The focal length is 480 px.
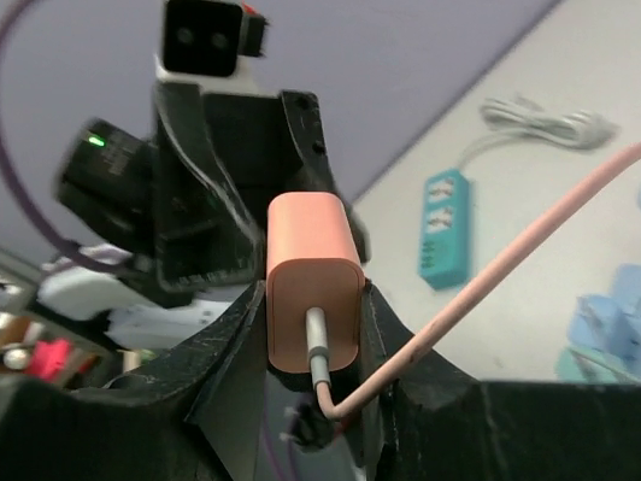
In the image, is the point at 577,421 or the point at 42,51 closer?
the point at 577,421

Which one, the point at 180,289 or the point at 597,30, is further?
the point at 597,30

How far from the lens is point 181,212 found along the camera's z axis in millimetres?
219

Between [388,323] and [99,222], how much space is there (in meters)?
0.254

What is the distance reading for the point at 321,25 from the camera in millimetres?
645

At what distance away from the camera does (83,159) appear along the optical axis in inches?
11.06

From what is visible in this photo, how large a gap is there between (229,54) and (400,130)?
1.744 feet

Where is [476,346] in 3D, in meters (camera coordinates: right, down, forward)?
(0.157, 0.107, 0.473)

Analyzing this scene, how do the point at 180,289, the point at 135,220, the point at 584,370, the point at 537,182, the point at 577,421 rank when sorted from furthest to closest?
the point at 537,182
the point at 584,370
the point at 135,220
the point at 180,289
the point at 577,421

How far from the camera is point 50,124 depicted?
0.618 metres

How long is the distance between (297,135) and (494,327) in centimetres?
33.4

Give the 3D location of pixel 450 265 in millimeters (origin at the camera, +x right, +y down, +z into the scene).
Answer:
(142, 28, 516)

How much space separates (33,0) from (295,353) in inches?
23.58

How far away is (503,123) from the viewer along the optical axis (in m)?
0.611

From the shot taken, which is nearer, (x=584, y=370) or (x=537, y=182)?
(x=584, y=370)

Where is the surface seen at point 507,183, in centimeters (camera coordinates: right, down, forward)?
(22.6, -6.8, 56.5)

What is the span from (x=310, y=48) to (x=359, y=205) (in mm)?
251

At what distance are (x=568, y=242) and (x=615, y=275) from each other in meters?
0.061

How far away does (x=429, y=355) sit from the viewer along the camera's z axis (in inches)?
3.52

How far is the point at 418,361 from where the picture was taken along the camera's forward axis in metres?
0.086

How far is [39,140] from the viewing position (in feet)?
2.046

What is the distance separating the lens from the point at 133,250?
0.330 meters

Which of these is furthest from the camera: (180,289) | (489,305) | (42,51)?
(42,51)
